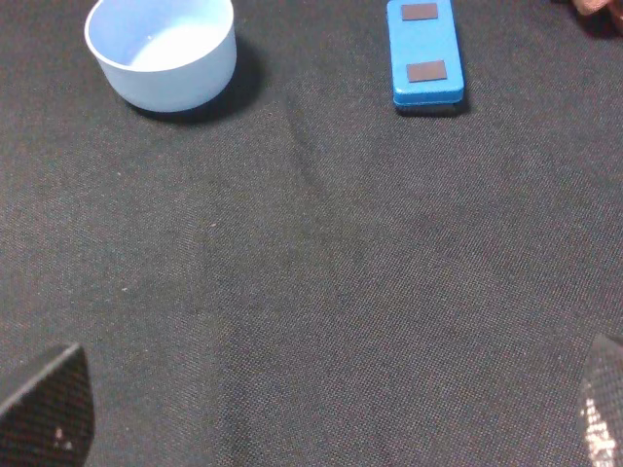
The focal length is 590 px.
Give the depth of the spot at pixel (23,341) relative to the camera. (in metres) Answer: 0.386
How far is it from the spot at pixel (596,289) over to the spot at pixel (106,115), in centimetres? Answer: 39.1
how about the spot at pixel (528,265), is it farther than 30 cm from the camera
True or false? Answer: True.
